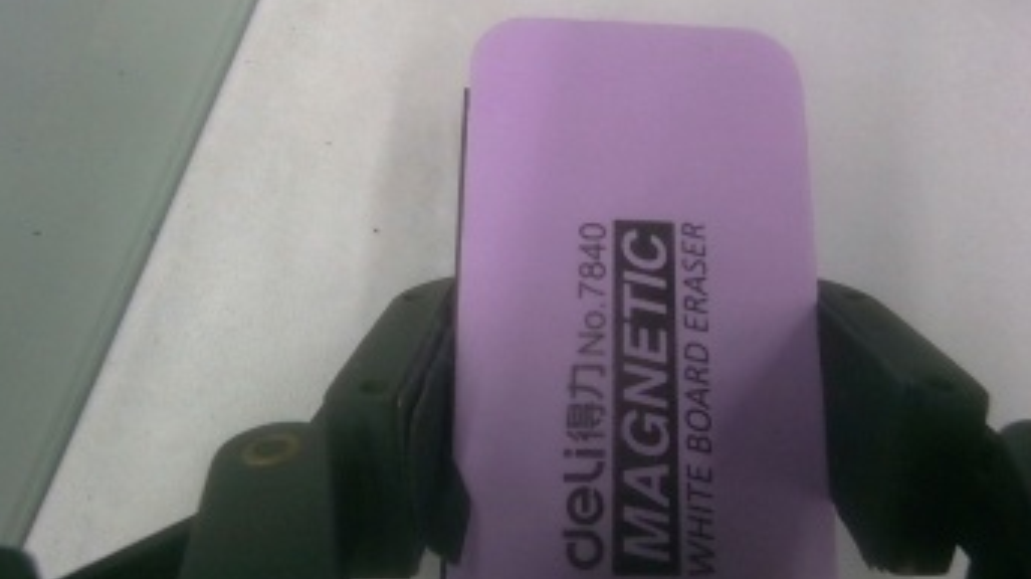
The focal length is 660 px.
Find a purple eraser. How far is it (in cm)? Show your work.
Position in the image: (640, 444)
Endpoints: (459, 334), (815, 334)
Apparent size = 815 - 459 = 356 px
Physical size ~ 4.2 cm
Depth = focal length * physical size / apparent size = 660 * 4.2 / 356 = 7.8 cm
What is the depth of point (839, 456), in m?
0.077
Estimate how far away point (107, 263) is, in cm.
10.6
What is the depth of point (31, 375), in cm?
9.8
